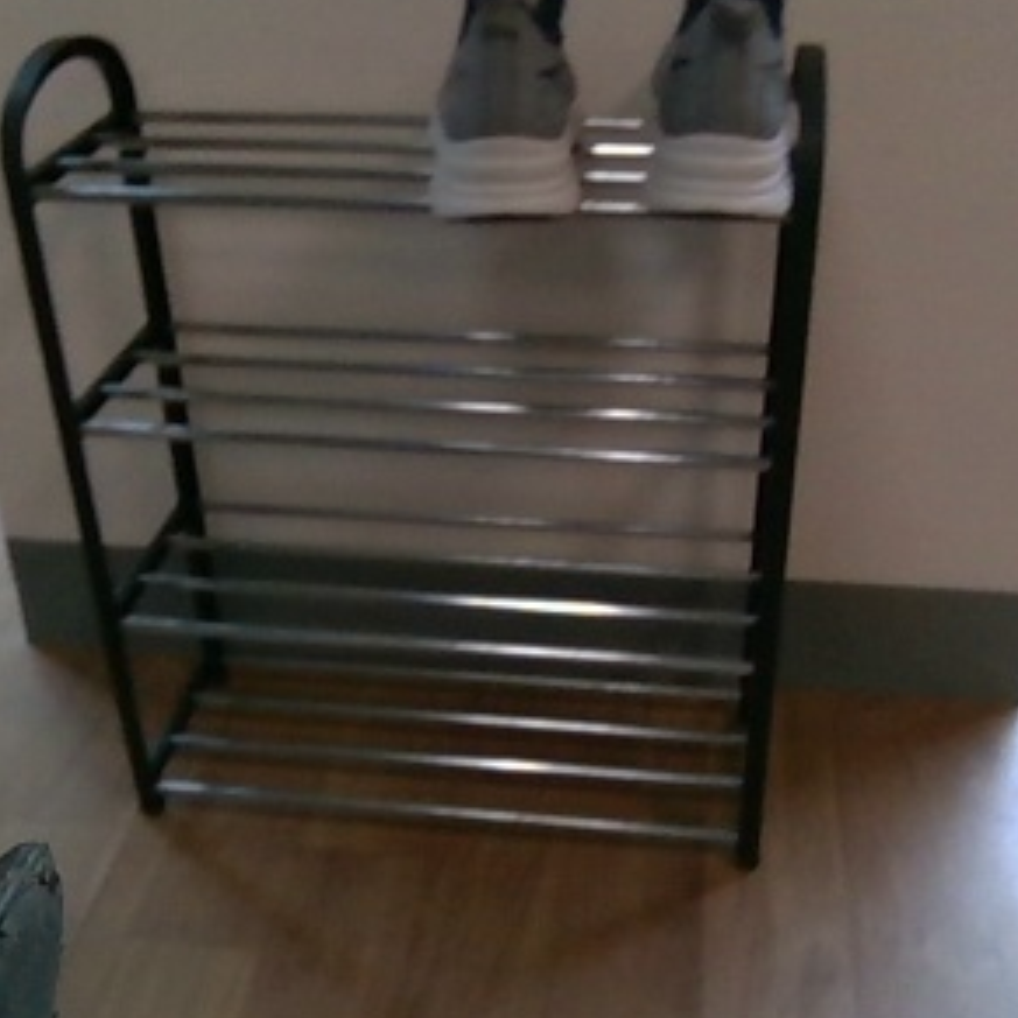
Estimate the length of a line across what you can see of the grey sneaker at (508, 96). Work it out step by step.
Physical size ≈ 7.8 cm
Opposite edges: (439, 96), (575, 96)
Size in the image = 575 − 439 = 136 px
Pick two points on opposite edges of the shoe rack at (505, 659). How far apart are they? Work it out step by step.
Physical size ≈ 53.2 cm
Opposite edges: (60, 446), (794, 456)
Size in the image = √((794 − 60)² + (456 − 446)²) = 734 px
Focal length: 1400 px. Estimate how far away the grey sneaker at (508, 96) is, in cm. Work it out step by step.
Depth = focal length × physical size ÷ size in the image = 1400 × 7.8 ÷ 136 = 80.3 cm
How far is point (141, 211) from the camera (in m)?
1.062
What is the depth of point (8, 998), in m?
0.088
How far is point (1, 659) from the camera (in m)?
1.243
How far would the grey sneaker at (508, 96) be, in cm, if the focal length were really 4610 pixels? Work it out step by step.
Depth = focal length × physical size ÷ size in the image = 4610 × 7.8 ÷ 136 = 264.4 cm
